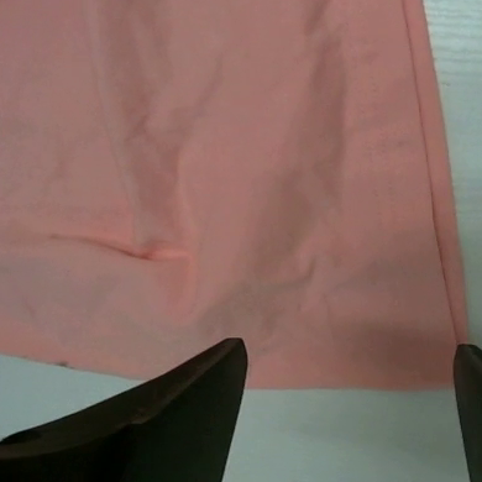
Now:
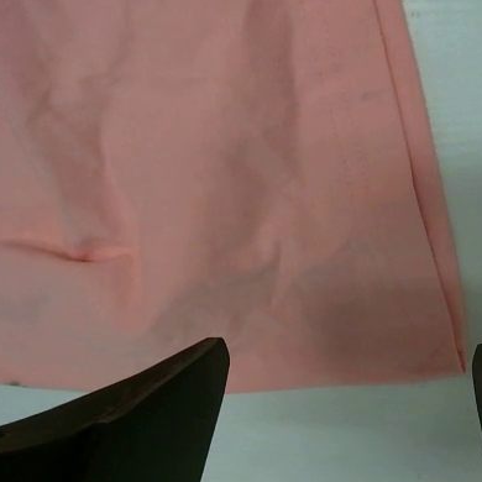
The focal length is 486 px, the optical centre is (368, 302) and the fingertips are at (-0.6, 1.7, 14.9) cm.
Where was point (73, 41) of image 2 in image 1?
[172, 81]
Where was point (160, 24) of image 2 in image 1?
[243, 74]
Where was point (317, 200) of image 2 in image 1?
[351, 225]
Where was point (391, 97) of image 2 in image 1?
[420, 145]
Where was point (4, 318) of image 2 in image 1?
[67, 303]
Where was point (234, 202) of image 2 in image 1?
[282, 220]
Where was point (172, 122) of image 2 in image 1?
[240, 151]
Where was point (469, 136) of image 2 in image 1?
[481, 183]
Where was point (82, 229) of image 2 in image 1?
[150, 232]
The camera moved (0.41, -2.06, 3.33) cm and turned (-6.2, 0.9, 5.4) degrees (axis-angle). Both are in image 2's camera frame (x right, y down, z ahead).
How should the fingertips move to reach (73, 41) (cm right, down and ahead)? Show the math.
Match in image 1: (172, 81)
Lens distortion: small
With the camera's turn undone = (172, 81) rotated by (6.2, -0.9, -5.4) degrees = (128, 34)
Shift in x = 128 - 73 = 55 px
Pixels from centre = 128 - 368 = -240 px
Depth = (focal length * move right - pixels from centre * move ahead) / shift = (486 * 0.41 - (-240) * 3.33) / 55 = (199.26 - (-799.2)) / 55 = 998.46 / 55 = 18.2 cm
Right of the camera ~ -11.3 cm
Down from the camera ~ -10.0 cm
From the fingertips = (right, down, depth) - fingertips = (-11.3, -10.0, 18.2) - (-0.6, 1.7, 14.9) = (-10.7, -11.7, 3.3) cm
Between the fingers? no
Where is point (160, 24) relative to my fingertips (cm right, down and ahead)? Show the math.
Match in image 1: (243, 74)
Lens distortion: small
With the camera's turn undone = (243, 74) rotated by (6.2, -0.9, -5.4) degrees = (202, 19)
Shift in x = 202 - 160 = 42 px
Pixels from centre = 202 - 368 = -166 px
Depth = (focal length * move right - pixels from centre * move ahead) / shift = (486 * 0.41 - (-166) * 3.33) / 42 = (199.26 - (-552.78)) / 42 = 752.04 / 42 = 17.9 cm
Right of the camera ~ -7.8 cm
Down from the camera ~ -10.4 cm
From the fingertips = (right, down, depth) - fingertips = (-7.8, -10.4, 17.9) - (-0.6, 1.7, 14.9) = (-7.2, -12.1, 3.0) cm
Between the fingers? no
